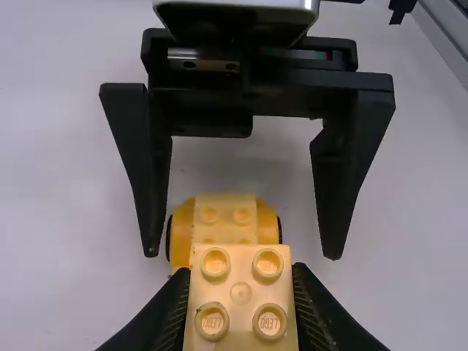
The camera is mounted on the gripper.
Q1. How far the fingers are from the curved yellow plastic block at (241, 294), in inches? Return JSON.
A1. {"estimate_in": 0.4}

